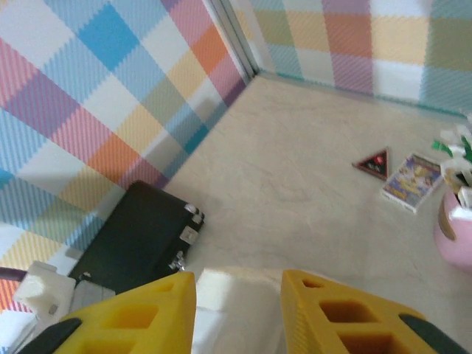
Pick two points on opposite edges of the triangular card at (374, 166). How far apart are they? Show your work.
Physical size ≈ 4.7 cm
Opposite edges: (369, 156), (380, 179)
Size in the image = sqrt((380 - 369)^2 + (179 - 156)^2) = 25 px
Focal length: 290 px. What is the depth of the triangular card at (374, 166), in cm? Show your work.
Depth = focal length * physical size / size in the image = 290 * 4.7 / 25 = 54.5 cm
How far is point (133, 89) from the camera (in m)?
0.613
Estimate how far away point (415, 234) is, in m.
0.431
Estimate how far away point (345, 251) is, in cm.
46.1
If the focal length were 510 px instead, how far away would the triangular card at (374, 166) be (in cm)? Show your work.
Depth = focal length * physical size / size in the image = 510 * 4.7 / 25 = 95.9 cm
